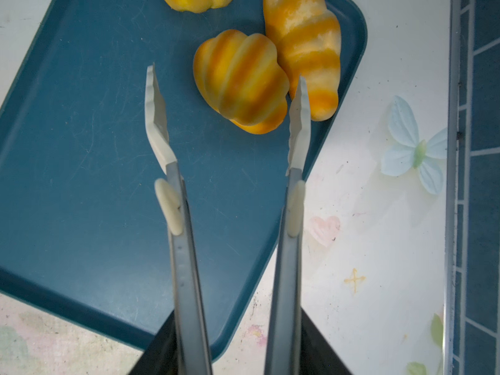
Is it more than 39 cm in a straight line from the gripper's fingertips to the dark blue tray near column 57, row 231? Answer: No
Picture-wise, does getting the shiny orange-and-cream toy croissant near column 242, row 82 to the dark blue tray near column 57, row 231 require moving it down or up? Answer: down
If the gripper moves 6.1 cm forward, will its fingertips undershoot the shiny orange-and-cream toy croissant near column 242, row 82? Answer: Yes
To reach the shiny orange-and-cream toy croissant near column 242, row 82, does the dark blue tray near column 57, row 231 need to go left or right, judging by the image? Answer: right
